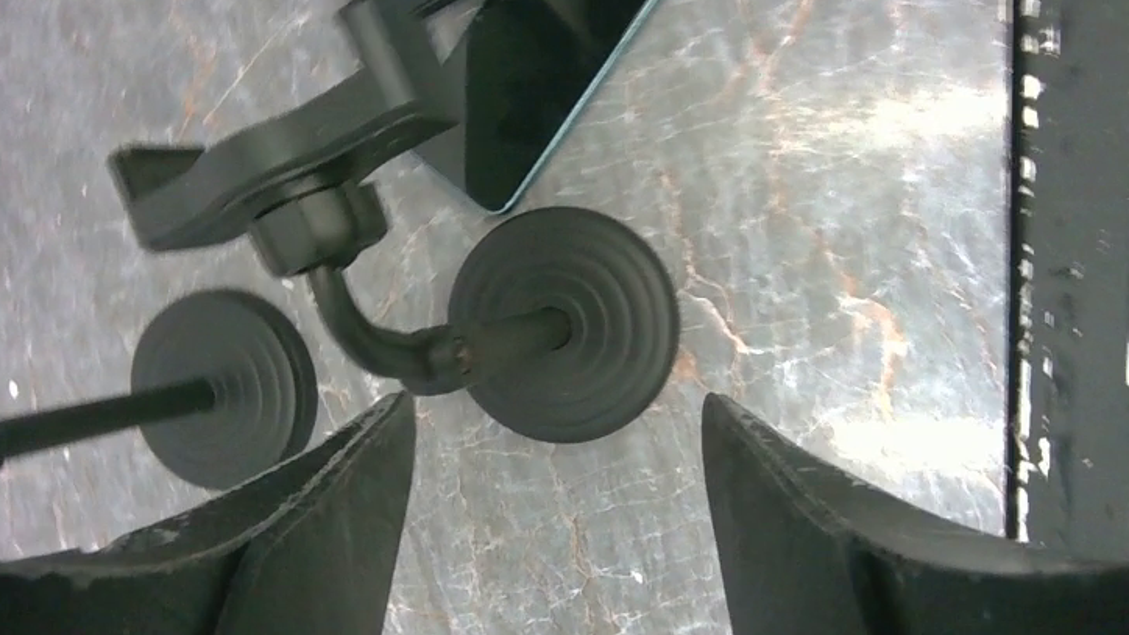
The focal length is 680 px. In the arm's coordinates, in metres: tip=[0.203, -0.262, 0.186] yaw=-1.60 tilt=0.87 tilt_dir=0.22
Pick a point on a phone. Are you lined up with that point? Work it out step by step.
Phone: at (562, 14)
Going straight down, the gripper lands at: (670, 346)
Error right in the image ≈ -0.049 m
Error up in the image ≈ 0.155 m
Image right, in the arm's axes = (cos(yaw), sin(yaw)) = (cos(-1.60), sin(-1.60)) = (-0.029, -1.000)
Image up, in the arm's axes = (-sin(yaw), cos(yaw)) = (1.000, -0.029)
Move = error right * image right + error up * image up = -0.049 * (-0.029, -1.000) + 0.155 * (1.000, -0.029) = (0.156, 0.045) m
New position = tip + move = (0.203, -0.262) + (0.156, 0.045) = (0.359, -0.217) m
Length of the move = sqrt(0.156^2 + 0.045^2) = 0.162 m
Lined up (within 0.02 m)? 0.162 >= 0.02, so no
